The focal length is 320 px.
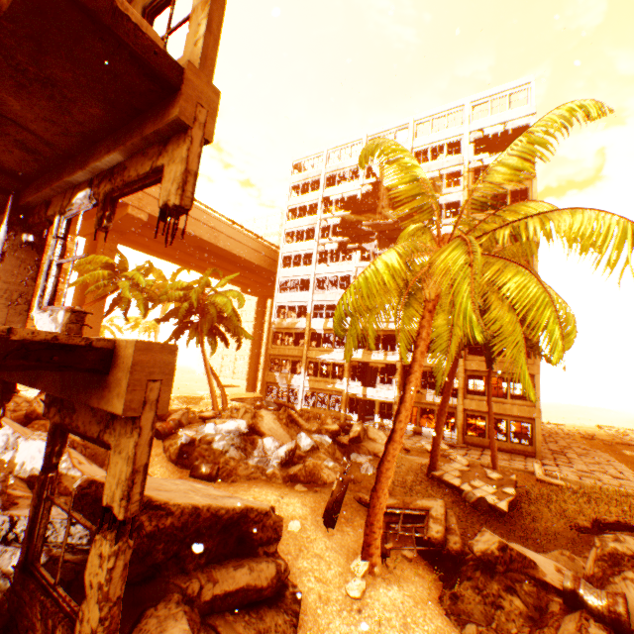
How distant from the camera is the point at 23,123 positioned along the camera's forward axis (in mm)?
4055

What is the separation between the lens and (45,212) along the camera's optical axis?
548 cm

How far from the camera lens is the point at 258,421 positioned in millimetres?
14734

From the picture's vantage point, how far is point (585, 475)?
59.3ft

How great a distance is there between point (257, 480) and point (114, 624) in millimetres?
8986

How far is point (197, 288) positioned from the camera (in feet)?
81.6

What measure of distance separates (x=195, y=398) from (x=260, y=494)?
32.7m

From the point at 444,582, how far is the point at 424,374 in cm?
2871

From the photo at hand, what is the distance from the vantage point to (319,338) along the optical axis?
44344 millimetres

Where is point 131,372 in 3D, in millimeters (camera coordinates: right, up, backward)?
(-1680, -506, -2867)

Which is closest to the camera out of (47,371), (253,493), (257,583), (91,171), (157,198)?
(47,371)

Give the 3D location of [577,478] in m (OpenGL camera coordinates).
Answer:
(14.25, -8.88, -17.38)

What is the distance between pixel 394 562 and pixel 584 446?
31325 mm

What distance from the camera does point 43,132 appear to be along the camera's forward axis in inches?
165

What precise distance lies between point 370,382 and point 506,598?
2867 centimetres

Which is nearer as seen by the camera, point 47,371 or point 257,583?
point 47,371

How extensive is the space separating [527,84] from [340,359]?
28.5 m

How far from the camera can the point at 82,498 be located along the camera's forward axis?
167 inches

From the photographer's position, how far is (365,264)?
3153cm

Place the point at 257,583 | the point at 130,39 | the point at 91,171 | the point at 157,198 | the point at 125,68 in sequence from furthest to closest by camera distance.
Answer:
1. the point at 157,198
2. the point at 257,583
3. the point at 91,171
4. the point at 125,68
5. the point at 130,39

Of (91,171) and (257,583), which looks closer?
(91,171)

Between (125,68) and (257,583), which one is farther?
(257,583)

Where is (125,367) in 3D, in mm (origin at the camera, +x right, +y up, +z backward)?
(-1763, -460, -2916)
